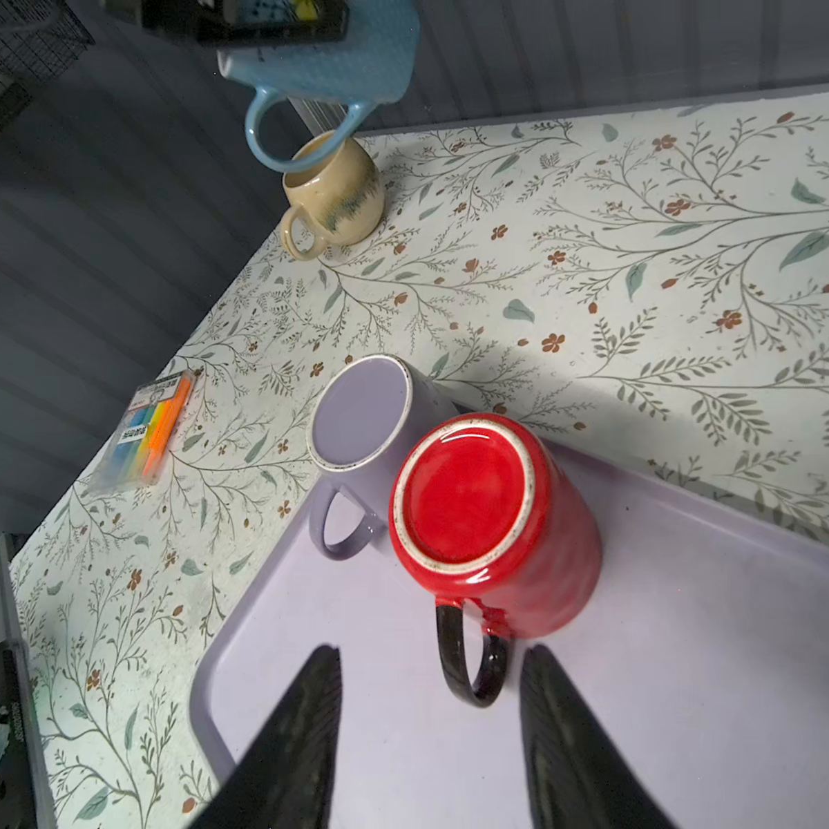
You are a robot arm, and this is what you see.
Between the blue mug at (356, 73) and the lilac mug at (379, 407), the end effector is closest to the lilac mug.
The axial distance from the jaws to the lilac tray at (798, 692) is six centimetres.
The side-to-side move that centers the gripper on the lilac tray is fifteen centimetres to the right.
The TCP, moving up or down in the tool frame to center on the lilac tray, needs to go nine centimetres down.
